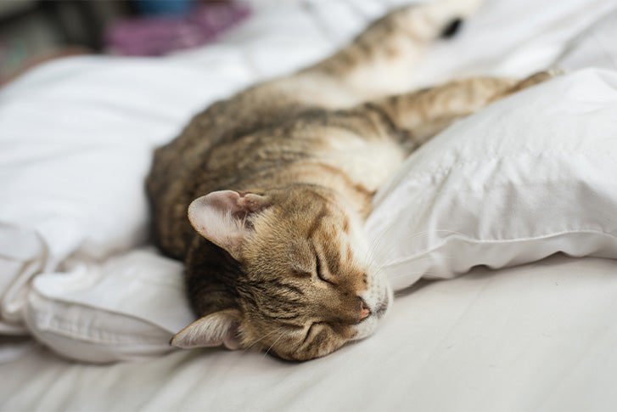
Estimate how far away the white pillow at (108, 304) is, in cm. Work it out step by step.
Edges: (24, 317), (186, 299)
Real size ≈ 11.7 cm
Apparent size = √((186 − 24)² + (317 − 299)²) = 163 px
Focal length ≈ 750 px
Depth = focal length × real size / apparent size = 750 × 11.7 / 163 = 53.8 cm
